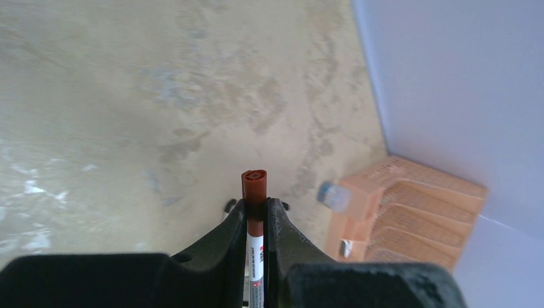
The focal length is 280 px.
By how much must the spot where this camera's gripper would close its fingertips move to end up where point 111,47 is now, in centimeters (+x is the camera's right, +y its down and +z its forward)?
(-15.2, -13.1, 11.8)

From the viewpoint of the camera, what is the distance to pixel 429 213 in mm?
814

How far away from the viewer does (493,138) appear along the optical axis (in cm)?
58.6

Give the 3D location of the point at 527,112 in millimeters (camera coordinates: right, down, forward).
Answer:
(451, -79, 489)

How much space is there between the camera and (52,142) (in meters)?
0.258

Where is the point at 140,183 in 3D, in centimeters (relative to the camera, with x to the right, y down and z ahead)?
(-16.5, 3.3, 33.4)

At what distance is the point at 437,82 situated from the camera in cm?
55.7

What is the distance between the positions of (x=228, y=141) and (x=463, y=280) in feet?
2.878

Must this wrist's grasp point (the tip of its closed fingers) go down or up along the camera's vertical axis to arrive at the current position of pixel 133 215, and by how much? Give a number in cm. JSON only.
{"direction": "down", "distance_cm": 4.8}

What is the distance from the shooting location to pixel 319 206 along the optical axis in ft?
2.217

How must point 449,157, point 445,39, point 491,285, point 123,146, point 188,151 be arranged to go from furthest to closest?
point 491,285, point 449,157, point 445,39, point 188,151, point 123,146

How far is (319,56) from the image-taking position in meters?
0.486

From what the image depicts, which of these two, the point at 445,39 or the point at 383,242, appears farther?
the point at 383,242

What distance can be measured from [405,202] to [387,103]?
1.063 feet

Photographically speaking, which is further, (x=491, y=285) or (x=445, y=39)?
(x=491, y=285)

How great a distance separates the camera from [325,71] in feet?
1.676

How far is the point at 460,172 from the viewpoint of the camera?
0.760 meters

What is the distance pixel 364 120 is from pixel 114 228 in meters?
0.574

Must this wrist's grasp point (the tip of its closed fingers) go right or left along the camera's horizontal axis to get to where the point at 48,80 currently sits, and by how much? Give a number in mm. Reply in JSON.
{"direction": "left", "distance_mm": 194}

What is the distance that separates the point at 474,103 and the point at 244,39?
47.5 centimetres

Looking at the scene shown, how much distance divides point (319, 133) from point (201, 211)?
0.928ft

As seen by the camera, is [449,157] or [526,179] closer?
[526,179]

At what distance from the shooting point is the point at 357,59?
0.574 metres

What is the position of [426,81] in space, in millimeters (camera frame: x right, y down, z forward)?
(315, -158, 572)

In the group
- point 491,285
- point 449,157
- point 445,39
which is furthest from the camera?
point 491,285

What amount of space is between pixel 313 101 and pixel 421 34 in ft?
0.739

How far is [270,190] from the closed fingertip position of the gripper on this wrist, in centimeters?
37.3
